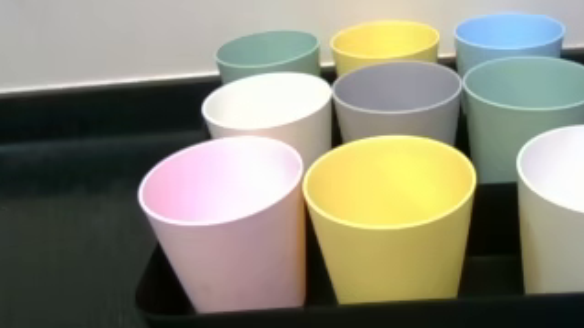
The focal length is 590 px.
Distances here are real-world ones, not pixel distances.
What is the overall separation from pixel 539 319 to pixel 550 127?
0.399 ft

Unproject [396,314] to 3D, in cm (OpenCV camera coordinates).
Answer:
(5.2, 7.4, 28.6)

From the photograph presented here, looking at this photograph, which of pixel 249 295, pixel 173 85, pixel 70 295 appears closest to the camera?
pixel 249 295

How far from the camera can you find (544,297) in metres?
0.271

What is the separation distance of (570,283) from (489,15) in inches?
12.77

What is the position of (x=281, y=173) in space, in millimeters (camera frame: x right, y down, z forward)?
(-5, 5, 339)

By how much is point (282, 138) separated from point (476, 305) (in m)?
0.153

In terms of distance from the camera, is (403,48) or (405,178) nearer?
(405,178)

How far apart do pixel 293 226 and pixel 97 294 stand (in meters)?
0.168

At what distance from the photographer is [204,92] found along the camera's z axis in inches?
22.93

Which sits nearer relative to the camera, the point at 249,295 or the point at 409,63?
the point at 249,295

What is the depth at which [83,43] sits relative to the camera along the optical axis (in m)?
0.601

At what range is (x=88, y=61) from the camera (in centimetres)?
60.9

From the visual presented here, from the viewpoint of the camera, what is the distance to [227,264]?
0.949 feet

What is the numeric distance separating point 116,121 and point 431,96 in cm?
32.7

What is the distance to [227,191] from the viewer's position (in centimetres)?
35.0

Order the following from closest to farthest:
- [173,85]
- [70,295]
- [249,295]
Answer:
1. [249,295]
2. [70,295]
3. [173,85]

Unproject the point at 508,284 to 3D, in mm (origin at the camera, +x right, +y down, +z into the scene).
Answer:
(131, 73, 343)

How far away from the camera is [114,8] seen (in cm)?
58.1

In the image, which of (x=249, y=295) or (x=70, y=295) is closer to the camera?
(x=249, y=295)

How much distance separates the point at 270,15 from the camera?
56.5cm

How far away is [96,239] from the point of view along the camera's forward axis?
45.8 cm

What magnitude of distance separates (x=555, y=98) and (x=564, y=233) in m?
0.163
